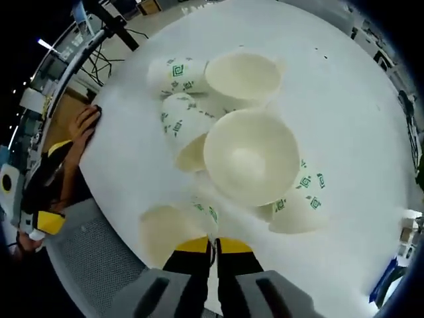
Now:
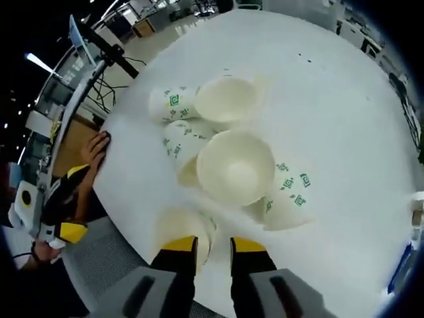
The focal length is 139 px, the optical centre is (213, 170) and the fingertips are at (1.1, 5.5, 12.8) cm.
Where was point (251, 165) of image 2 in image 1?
[270, 154]
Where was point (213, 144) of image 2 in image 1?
[228, 122]
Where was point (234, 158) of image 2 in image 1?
[249, 143]
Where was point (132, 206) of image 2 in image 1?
[121, 189]
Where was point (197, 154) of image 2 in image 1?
[206, 132]
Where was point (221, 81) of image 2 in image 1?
[238, 54]
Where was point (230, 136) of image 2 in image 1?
[248, 116]
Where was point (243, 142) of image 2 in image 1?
[263, 125]
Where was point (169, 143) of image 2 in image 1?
[168, 119]
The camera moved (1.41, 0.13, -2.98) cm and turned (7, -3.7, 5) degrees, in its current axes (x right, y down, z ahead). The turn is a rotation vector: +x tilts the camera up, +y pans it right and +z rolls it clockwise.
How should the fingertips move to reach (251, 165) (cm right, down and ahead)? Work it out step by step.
Match in image 1: (270, 154)
Lens distortion: small
With the camera's turn undone = (270, 154) rotated by (-7, 3.7, -5) degrees = (279, 165)
Parallax in x = 279 - 251 = 28 px
Pixels from centre = 279 - 213 = 66 px
Depth = (focal length * move right - pixels from centre * move ahead) / parallax = (139 * 1.41 - 66 * (-2.98)) / 28 = (195.99 - (-196.68)) / 28 = 392.67 / 28 = 14.0 cm
Right of the camera ≈ 4.0 cm
Down from the camera ≈ -0.5 cm
Offset = (right, down, depth) - fingertips = (4.0, -0.5, 14.0) - (1.1, 5.5, 12.8) = (2.9, -6.0, 1.2) cm
Between the fingers? no
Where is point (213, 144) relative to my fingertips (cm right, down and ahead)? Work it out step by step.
Match in image 1: (228, 122)
Lens distortion: small
With the camera's turn undone = (228, 122) rotated by (-7, 3.7, -5) degrees = (233, 139)
Parallax in x = 233 - 213 = 20 px
Pixels from centre = 233 - 213 = 20 px
Depth = (focal length * move right - pixels from centre * move ahead) / parallax = (139 * 1.41 - 20 * (-2.98)) / 20 = (195.99 - (-59.6)) / 20 = 255.59 / 20 = 12.8 cm
Right of the camera = (x - centre x) * depth / focal length = (213 - 213) * 12.8 / 139 = 0.0 cm
Down from the camera = (y - centre y) * depth / focal length = (144 - 170) * 12.8 / 139 = -2.4 cm
Offset = (right, down, depth) - fingertips = (0.0, -2.4, 12.8) - (1.1, 5.5, 12.8) = (-1.1, -7.9, 0.0) cm
Between the fingers? no
